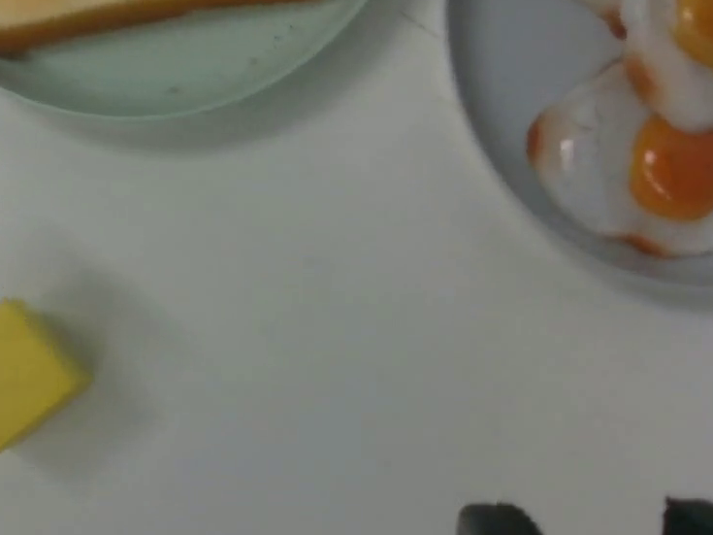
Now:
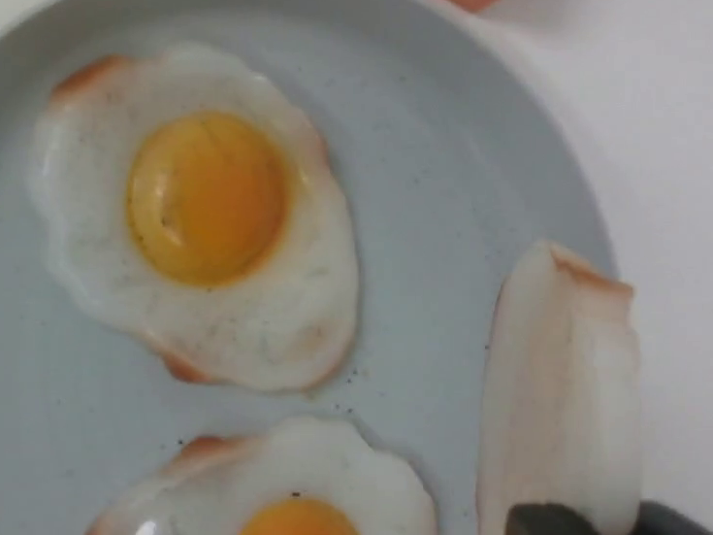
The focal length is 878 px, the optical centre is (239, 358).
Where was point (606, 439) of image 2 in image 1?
out of view
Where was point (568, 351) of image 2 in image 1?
out of view
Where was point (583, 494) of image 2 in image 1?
out of view
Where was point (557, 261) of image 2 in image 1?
out of view
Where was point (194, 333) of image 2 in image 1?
out of view
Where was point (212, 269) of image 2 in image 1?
out of view
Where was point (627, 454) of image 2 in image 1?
out of view
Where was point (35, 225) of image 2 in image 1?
out of view
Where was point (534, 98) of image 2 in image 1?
out of view
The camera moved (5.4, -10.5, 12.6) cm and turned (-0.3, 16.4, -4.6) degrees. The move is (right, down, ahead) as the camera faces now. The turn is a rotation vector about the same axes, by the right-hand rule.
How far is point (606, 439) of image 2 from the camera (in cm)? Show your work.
Same point in image 1: out of view, so can't triangulate
Estimated depth ≈ 11.5 cm
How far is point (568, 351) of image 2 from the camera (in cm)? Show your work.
Same point in image 1: out of view, so can't triangulate
Estimated depth ≈ 12.5 cm
